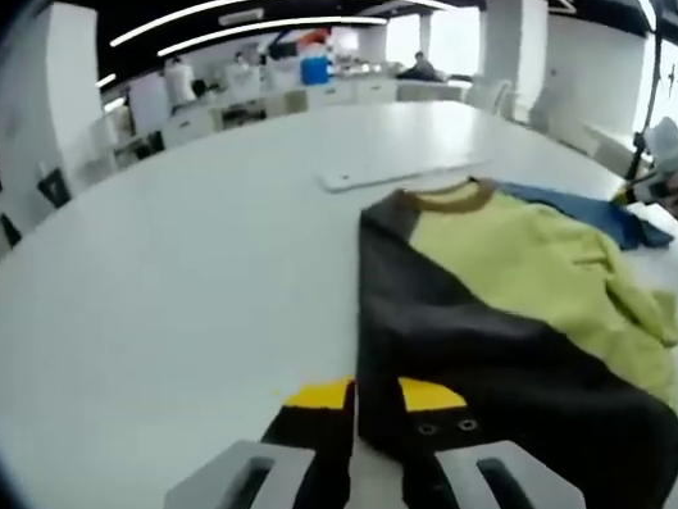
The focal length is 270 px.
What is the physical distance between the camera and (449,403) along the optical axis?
0.08 m

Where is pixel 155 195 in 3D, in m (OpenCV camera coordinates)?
(-0.339, -0.109, 0.409)

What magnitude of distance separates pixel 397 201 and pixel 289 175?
0.589ft

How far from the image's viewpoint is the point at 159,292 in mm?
216

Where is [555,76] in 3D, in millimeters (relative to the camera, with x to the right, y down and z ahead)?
(3325, -2976, 2596)

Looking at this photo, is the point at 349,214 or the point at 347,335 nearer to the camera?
the point at 347,335

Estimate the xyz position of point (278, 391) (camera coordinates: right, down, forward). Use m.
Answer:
(-0.038, 0.080, 0.144)

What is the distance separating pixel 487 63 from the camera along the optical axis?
3116 mm

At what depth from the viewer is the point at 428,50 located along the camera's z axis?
4035mm

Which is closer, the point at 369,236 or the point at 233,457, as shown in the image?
the point at 233,457

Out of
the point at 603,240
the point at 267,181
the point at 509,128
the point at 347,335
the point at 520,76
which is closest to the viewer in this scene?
the point at 347,335

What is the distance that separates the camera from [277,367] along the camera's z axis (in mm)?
157

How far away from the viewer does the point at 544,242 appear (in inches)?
8.43

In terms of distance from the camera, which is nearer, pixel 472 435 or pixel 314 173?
pixel 472 435

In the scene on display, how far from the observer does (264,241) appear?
10.21 inches

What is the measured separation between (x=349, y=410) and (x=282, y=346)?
0.295ft

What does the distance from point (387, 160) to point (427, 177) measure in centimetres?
8.0

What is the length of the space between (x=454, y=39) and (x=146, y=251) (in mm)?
5587

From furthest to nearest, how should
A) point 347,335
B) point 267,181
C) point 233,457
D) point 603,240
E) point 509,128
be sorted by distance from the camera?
point 509,128 > point 267,181 > point 603,240 > point 347,335 > point 233,457

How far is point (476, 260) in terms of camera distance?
20.8 centimetres

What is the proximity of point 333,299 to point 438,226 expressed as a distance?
0.13m

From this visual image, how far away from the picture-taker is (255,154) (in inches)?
19.16

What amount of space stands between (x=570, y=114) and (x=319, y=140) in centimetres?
461.9
